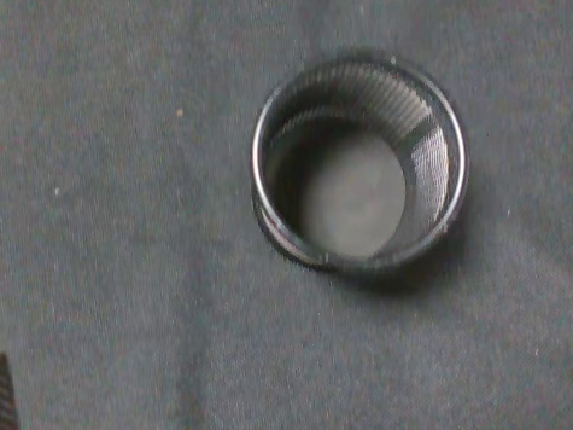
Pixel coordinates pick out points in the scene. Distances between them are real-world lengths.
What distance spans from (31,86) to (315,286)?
0.585ft

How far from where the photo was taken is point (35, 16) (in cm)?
38.2

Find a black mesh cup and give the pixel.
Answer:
[357, 178]

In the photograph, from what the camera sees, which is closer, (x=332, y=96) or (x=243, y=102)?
(x=332, y=96)

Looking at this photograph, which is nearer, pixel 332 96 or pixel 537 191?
pixel 332 96

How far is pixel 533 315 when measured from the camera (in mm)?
388

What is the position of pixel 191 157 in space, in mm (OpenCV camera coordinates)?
(-50, -30, 381)

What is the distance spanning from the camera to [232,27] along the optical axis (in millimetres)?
391

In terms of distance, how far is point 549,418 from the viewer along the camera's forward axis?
1.258 ft

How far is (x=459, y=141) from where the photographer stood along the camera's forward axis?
299 mm

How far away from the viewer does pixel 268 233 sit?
367 millimetres

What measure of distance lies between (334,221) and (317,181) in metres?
0.022

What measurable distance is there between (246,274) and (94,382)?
0.091 metres

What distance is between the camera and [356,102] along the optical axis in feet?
1.151

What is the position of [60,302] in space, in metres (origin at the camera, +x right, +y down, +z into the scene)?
(-0.112, 0.044, 0.367)

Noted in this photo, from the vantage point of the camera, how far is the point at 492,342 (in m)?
0.384

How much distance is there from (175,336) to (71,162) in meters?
0.103

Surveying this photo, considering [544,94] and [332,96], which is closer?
[332,96]
